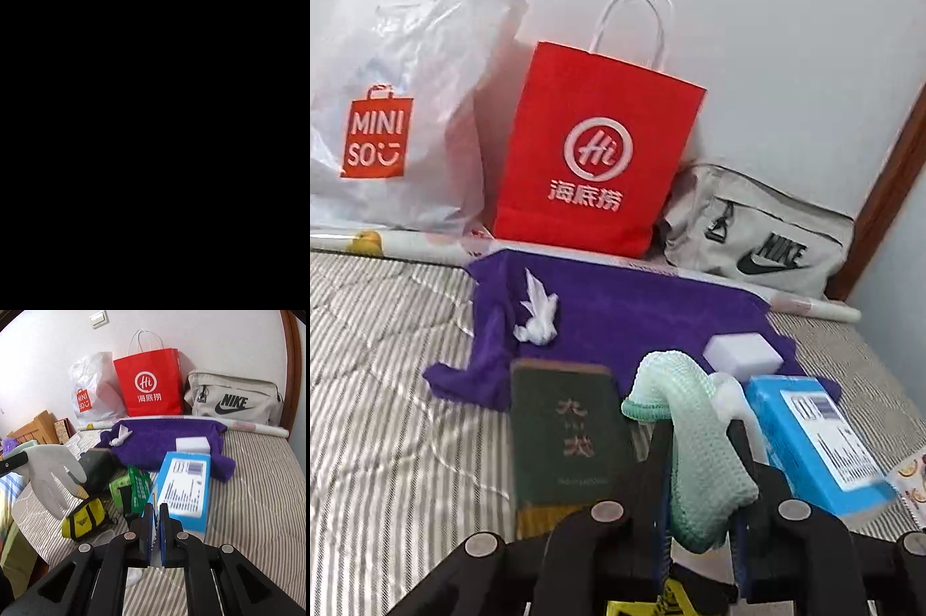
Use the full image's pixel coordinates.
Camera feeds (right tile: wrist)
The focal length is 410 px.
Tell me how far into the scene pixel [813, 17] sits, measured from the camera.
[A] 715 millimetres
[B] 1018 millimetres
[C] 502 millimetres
C
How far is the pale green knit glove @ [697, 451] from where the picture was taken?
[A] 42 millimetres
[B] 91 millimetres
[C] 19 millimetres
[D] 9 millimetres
B
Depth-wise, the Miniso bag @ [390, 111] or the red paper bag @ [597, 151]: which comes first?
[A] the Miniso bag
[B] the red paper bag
A
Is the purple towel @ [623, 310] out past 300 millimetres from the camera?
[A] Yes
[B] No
A
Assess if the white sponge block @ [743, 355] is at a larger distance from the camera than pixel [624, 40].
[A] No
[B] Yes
A
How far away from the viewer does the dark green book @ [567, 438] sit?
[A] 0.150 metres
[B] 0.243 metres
B
